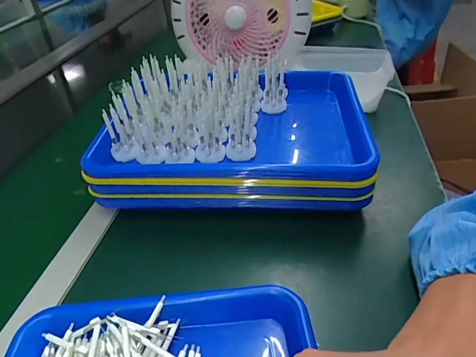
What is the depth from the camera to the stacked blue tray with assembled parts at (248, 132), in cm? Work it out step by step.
Edge pixels: (81, 158), (379, 158)
Actual size parallel to the image plane ≈ 38.5 cm
Apparent size = 379 - 81 = 298 px
Focal length ≈ 360 px
Distance = focal length · actual size / apparent size = 360 · 38.5 / 298 = 46.5 cm
